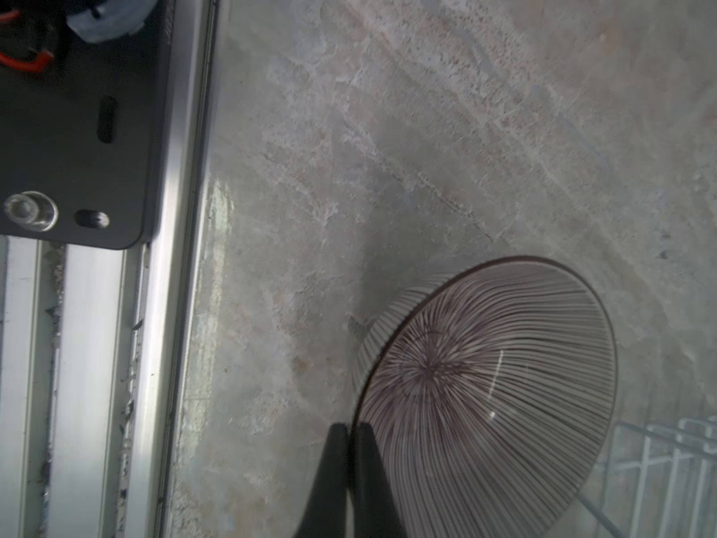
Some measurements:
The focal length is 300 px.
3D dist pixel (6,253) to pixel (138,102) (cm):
7.6
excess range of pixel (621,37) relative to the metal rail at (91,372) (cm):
4.7
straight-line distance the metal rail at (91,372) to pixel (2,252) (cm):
5.5
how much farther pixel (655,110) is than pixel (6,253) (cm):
7.2
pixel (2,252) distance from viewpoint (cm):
11.2
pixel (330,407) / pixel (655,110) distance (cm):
24.7
